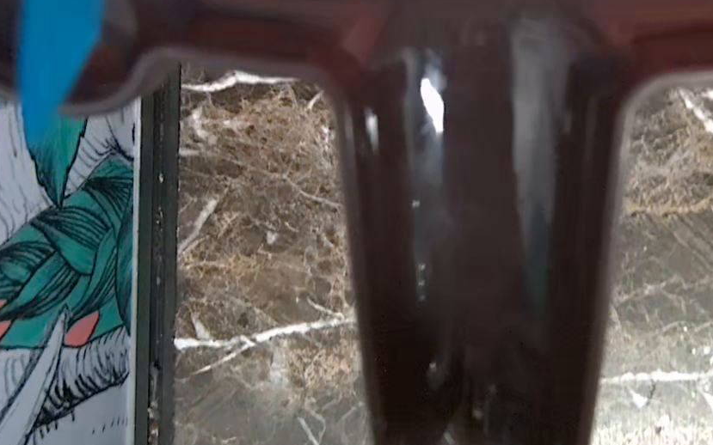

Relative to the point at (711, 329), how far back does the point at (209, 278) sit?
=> 0.088 meters.
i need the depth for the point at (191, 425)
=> 0.441 meters.
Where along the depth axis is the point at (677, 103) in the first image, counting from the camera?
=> 0.330 meters.
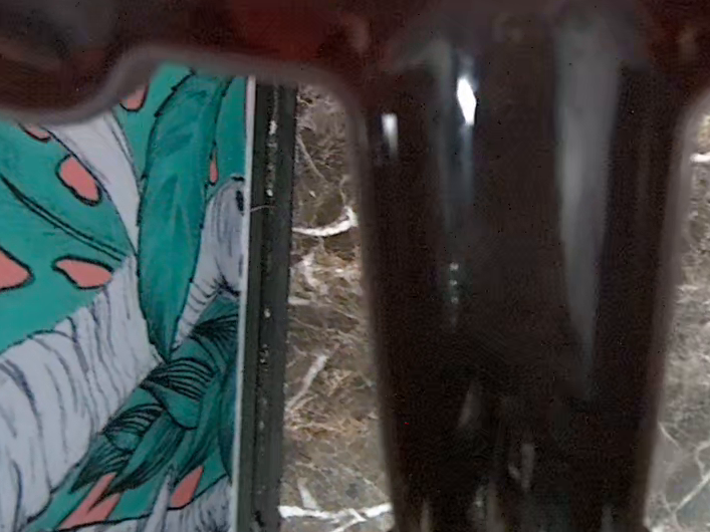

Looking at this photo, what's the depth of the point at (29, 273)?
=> 0.357 meters.
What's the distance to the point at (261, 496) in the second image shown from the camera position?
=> 0.514 meters.
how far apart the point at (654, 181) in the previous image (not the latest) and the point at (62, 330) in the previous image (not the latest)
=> 0.393 meters.
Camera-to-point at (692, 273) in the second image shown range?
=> 0.344 meters.
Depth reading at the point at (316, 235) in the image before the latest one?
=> 0.404 meters.
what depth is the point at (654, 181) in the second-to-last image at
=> 0.339 meters.
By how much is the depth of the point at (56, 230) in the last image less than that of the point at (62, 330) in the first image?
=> 0.067 meters.
